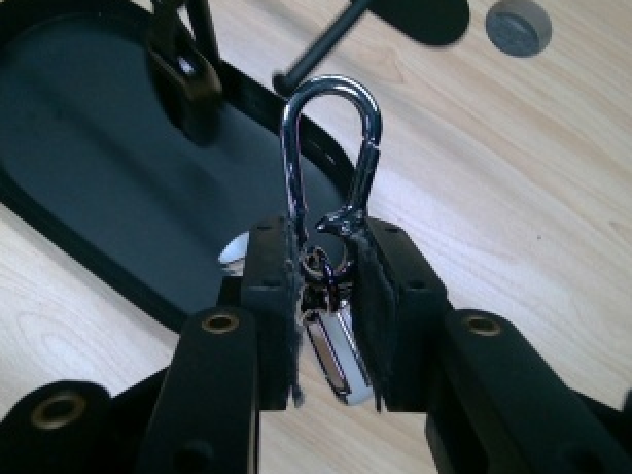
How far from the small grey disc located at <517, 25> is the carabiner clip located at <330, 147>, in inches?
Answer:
7.0in.
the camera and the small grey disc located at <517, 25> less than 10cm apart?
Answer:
No.
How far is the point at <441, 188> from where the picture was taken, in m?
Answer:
0.314m.
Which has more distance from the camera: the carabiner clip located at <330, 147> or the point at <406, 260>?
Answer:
The carabiner clip located at <330, 147>.
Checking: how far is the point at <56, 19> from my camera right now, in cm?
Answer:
30.8cm.
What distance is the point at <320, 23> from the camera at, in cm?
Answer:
32.9cm.
